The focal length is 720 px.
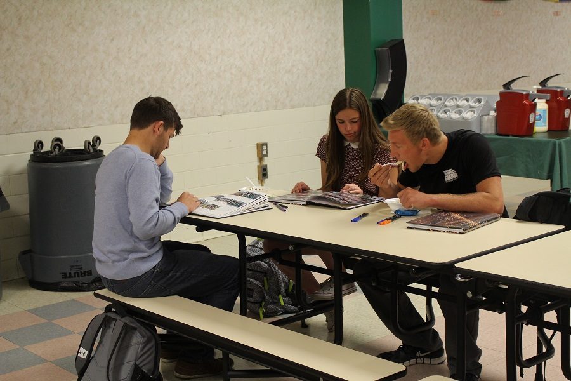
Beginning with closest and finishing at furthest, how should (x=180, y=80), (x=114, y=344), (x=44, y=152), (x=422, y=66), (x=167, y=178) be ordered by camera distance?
(x=114, y=344), (x=167, y=178), (x=44, y=152), (x=180, y=80), (x=422, y=66)

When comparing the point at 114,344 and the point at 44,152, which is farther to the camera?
the point at 44,152

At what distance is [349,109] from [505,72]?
6086mm

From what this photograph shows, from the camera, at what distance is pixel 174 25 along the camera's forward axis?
586 centimetres

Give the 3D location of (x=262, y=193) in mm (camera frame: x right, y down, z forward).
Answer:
(-118, 18, 3637)

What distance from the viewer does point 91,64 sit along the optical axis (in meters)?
5.43

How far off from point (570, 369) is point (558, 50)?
799 centimetres

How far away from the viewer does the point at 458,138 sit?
315cm

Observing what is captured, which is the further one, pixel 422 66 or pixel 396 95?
pixel 422 66

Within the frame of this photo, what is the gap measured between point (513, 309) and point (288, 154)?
452 cm

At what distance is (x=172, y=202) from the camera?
3.84 m

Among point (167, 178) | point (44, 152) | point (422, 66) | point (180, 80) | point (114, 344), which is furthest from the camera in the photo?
point (422, 66)

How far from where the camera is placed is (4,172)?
5035mm

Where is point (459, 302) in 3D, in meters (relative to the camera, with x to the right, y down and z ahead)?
(0.60, 0.39, 2.48)

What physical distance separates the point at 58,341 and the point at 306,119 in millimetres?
3575

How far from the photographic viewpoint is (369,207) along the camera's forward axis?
3.39 meters

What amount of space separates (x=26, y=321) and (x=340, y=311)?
2270 mm

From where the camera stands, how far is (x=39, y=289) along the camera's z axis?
16.3 feet

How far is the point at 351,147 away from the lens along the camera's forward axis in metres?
3.90

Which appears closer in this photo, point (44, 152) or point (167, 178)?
point (167, 178)

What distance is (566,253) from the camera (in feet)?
7.88

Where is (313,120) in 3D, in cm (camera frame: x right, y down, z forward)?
(27, -68, 691)

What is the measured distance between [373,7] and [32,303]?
12.4 ft
